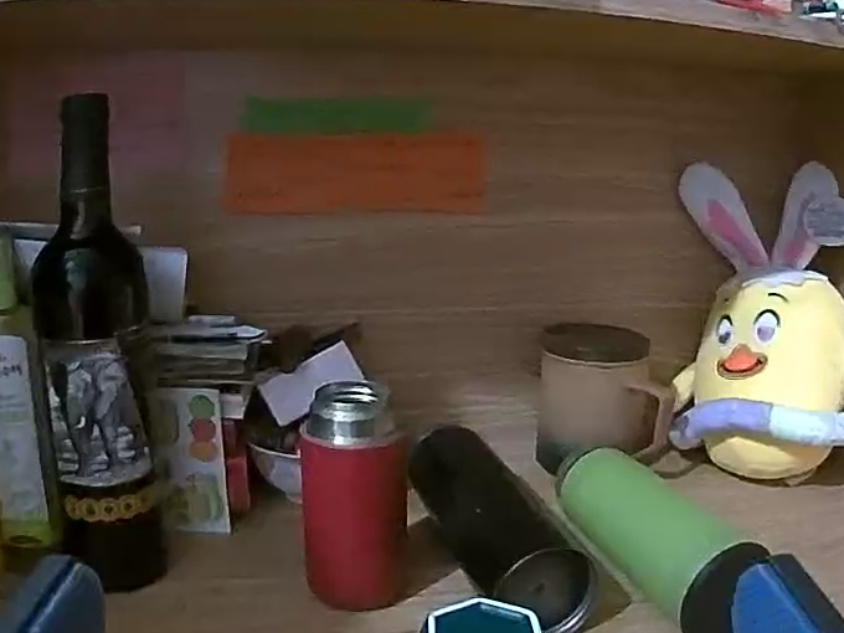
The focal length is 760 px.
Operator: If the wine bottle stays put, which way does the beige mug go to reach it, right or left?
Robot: left
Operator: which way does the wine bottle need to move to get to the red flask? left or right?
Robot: right
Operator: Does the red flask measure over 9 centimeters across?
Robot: Nope.
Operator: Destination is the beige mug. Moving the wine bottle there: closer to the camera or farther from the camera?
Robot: farther
